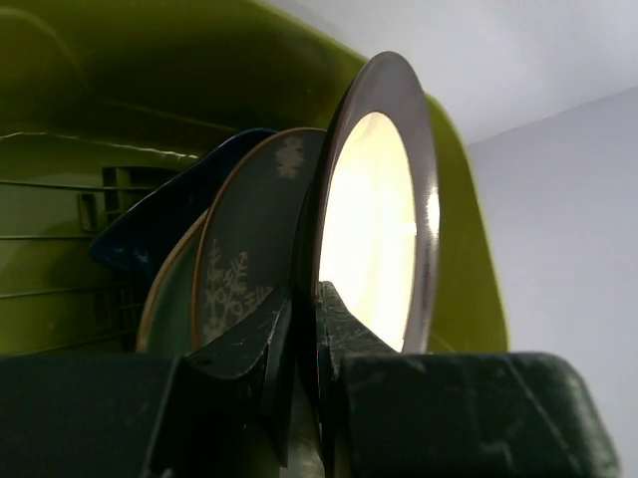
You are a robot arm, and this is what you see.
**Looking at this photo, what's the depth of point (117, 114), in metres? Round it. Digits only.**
0.24

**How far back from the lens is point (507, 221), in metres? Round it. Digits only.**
0.72

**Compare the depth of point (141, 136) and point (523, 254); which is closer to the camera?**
point (141, 136)

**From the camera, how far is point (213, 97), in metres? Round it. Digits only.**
0.26

